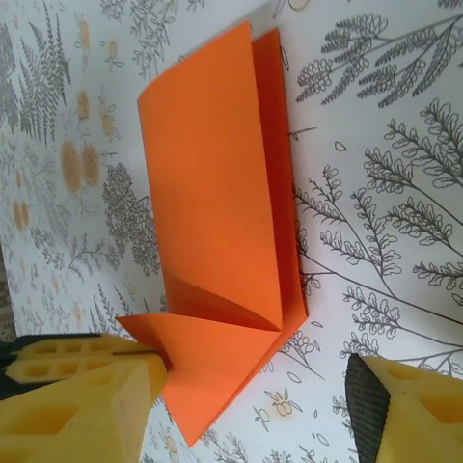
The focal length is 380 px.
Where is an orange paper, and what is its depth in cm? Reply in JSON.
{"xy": [214, 124], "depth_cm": 14.1}
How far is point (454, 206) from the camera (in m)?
0.092
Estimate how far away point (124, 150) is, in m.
0.216
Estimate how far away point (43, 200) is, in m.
0.355
